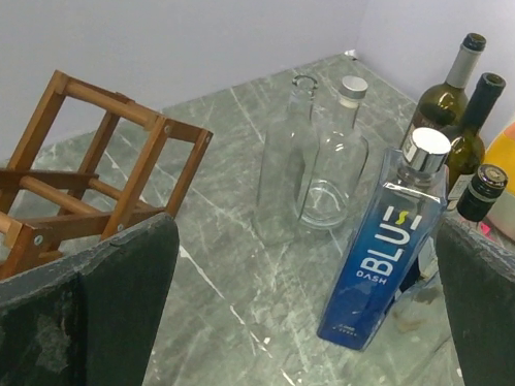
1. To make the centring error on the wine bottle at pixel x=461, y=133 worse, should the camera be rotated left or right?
left
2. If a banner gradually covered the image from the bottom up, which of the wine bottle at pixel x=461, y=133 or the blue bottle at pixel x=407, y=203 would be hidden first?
the blue bottle
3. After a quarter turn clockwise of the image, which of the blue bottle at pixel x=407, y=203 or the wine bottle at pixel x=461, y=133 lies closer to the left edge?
the blue bottle
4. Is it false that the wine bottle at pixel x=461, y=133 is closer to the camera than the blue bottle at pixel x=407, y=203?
yes
